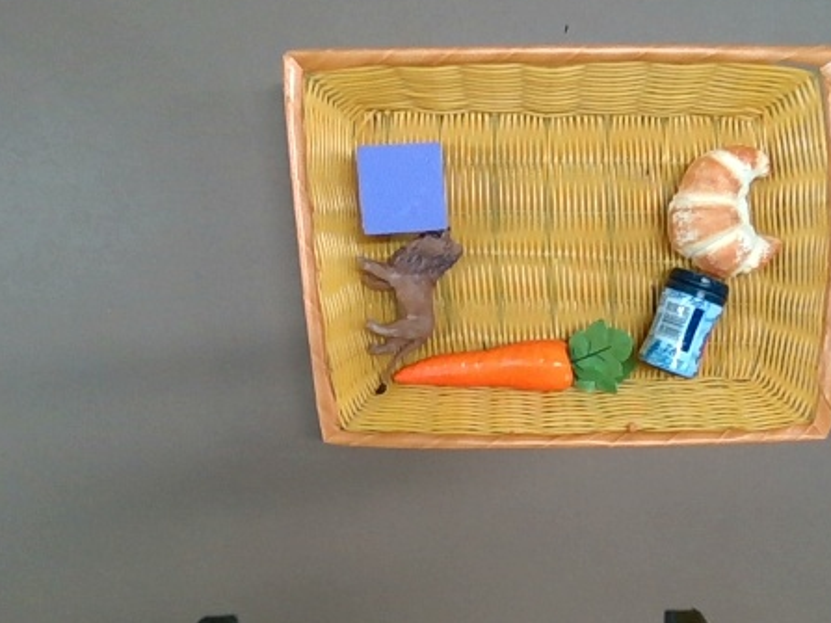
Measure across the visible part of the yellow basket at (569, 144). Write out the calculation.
Physical span ≈ 28.4 cm
Opposite edges: (564, 47), (568, 445)
Span in the image = √((568 - 564)² + (445 - 47)²) = 398 px
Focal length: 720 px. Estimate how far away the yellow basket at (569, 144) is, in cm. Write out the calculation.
Depth = focal length × physical span / span in the image = 720 × 28.4 / 398 = 51.4 cm
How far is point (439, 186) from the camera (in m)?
0.51
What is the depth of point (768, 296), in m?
0.58
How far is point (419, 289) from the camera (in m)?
0.55
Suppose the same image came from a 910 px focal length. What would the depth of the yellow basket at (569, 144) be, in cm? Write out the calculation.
Depth = focal length × physical span / span in the image = 910 × 28.4 / 398 = 64.9 cm
